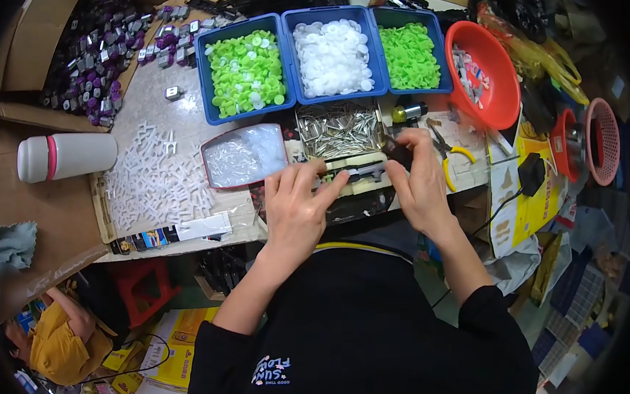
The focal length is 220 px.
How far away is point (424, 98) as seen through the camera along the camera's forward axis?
12.23 inches

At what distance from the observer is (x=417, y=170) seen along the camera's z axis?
0.227 m

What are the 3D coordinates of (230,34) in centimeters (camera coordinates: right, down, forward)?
(-11.3, -22.5, 23.1)

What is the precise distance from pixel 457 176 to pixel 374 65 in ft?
0.779

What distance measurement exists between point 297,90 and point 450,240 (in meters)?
0.270

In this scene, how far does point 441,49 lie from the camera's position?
9.74 inches

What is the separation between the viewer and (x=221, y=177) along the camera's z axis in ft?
1.029

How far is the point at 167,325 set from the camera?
1.005 meters

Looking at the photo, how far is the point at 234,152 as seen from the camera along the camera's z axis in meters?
0.309

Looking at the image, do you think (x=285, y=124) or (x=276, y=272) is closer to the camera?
(x=276, y=272)

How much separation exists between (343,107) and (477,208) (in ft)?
1.425

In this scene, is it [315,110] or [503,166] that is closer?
[315,110]

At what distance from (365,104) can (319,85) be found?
73mm

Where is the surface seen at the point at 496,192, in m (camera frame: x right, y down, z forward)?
(0.373, -0.008, 0.345)

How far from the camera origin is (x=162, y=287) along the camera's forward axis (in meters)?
0.881

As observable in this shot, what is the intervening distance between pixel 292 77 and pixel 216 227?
0.246m

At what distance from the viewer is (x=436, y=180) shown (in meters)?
0.231

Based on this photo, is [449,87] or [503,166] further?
[503,166]

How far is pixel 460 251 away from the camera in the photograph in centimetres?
24.6

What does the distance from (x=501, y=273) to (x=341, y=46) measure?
2.984 ft

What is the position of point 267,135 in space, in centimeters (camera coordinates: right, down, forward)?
(-6.5, -8.3, 29.1)
